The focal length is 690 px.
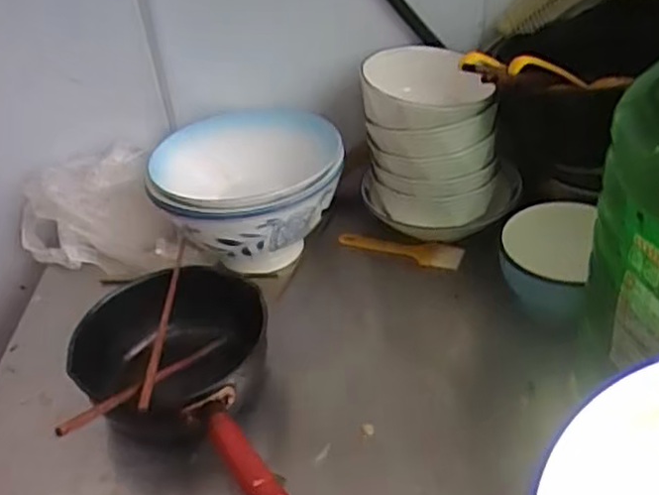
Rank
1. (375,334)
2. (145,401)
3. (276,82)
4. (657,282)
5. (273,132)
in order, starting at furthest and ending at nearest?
(276,82) > (273,132) > (375,334) > (145,401) > (657,282)

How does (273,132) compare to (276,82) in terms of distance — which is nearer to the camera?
(273,132)

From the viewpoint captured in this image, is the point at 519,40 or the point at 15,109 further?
the point at 15,109

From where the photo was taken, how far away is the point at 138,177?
2.848 feet

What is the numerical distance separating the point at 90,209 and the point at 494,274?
1.661 feet

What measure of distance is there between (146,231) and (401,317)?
346 mm

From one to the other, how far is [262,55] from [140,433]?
610 millimetres

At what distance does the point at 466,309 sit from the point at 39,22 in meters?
0.623

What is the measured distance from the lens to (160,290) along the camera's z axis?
0.720m

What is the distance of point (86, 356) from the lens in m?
0.733

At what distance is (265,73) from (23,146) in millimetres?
375

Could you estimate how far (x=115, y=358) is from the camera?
0.737 metres

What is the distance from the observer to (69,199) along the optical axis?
879 mm

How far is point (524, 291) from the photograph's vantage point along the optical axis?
70.5 centimetres

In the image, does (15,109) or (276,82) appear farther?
(276,82)

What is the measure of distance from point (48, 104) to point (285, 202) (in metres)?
0.412

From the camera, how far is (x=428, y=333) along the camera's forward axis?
75.8cm

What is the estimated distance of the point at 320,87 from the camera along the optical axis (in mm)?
1195

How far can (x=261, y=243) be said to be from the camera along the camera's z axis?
774mm

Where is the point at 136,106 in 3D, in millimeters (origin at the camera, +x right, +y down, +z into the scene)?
(-254, -185, 917)

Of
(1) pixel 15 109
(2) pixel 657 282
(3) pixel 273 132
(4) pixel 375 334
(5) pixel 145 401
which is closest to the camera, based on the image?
(2) pixel 657 282

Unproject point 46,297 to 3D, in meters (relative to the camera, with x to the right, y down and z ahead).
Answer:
(-0.348, 0.061, 0.853)

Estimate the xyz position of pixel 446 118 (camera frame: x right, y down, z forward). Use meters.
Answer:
(0.125, -0.137, 0.743)
